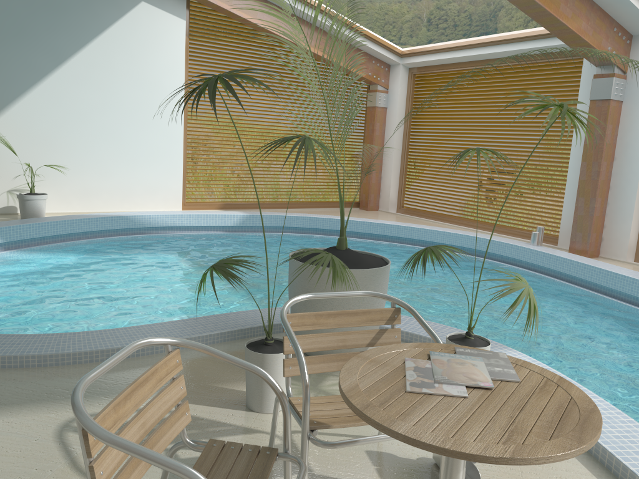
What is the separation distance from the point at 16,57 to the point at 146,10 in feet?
6.98

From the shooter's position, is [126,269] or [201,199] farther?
[201,199]

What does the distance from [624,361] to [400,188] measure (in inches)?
295

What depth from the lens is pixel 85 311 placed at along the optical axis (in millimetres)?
4991

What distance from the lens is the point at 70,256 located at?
7109 millimetres

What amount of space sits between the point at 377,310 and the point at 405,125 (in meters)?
9.65

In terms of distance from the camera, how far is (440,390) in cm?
151

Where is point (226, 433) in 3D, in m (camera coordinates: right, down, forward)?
(-0.44, 0.91, 2.59)

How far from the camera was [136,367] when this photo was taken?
3267 millimetres

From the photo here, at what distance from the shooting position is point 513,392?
60.7 inches

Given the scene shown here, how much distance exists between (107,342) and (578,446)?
2.87 meters

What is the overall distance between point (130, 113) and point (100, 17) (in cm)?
150

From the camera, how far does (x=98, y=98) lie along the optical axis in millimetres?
8842

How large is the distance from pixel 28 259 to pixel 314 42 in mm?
6429

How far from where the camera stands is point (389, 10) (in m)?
16.1

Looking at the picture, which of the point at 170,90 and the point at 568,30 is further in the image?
the point at 170,90

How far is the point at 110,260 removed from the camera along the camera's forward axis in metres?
7.01

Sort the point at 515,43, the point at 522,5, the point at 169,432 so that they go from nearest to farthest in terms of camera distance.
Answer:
the point at 169,432 < the point at 522,5 < the point at 515,43

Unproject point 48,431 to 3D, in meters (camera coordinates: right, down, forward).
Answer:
(-1.23, 0.87, 2.51)

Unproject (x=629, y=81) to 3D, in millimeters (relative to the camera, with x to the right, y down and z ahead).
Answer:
(4217, -2149, 7517)

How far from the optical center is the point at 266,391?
2.78 meters

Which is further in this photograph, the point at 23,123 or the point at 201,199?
the point at 201,199

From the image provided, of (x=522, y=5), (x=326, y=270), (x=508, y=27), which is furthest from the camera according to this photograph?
(x=508, y=27)
